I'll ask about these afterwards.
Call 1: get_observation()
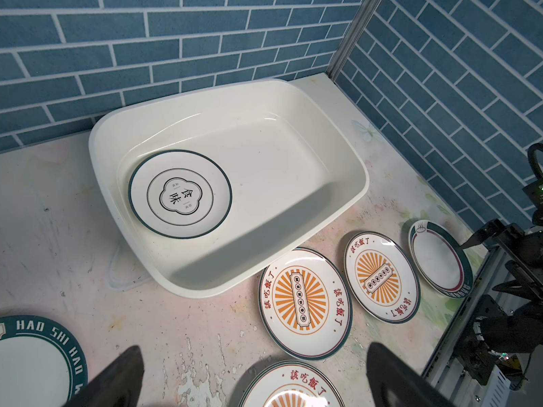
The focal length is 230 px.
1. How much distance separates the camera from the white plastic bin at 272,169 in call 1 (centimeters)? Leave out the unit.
53.1
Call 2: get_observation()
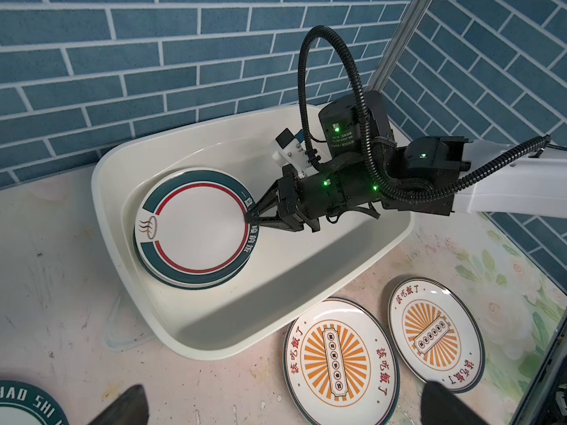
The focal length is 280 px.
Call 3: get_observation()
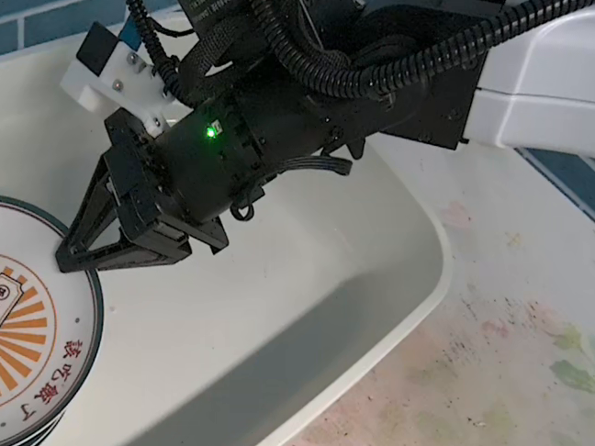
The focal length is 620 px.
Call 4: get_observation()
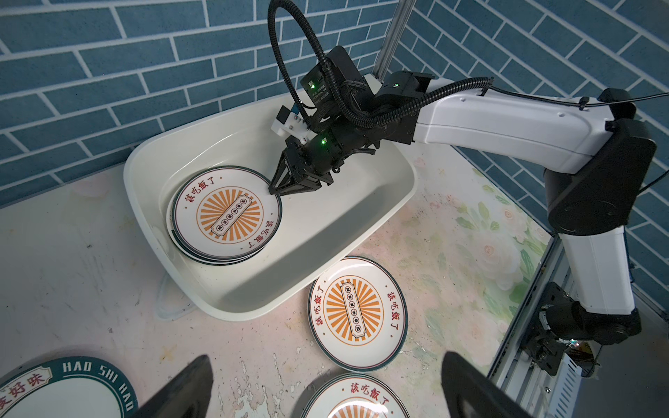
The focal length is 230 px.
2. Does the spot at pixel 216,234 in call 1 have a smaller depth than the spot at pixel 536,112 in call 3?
No.
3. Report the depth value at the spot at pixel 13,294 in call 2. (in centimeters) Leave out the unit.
34.9
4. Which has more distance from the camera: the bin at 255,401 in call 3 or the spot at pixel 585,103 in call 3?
bin at 255,401 in call 3
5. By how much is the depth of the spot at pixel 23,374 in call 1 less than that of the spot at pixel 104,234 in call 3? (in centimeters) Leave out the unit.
17.9
